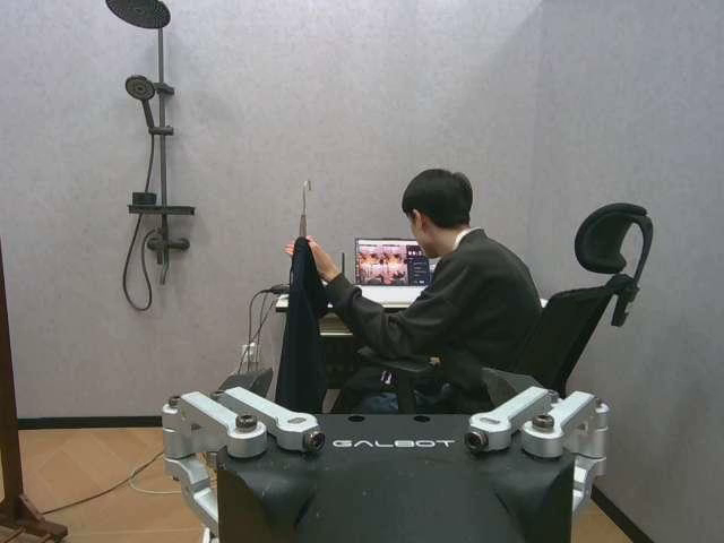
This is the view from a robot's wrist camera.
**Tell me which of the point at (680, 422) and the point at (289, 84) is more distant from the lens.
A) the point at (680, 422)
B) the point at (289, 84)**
B

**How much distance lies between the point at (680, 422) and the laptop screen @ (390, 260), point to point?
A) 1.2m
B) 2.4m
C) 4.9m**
A

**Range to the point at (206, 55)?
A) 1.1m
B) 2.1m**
B

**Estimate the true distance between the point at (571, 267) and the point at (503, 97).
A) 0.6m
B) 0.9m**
B

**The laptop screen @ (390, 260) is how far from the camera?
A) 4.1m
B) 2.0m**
B

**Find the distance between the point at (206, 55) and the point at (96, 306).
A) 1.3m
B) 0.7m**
A

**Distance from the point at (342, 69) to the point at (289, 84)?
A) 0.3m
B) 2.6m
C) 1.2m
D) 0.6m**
A

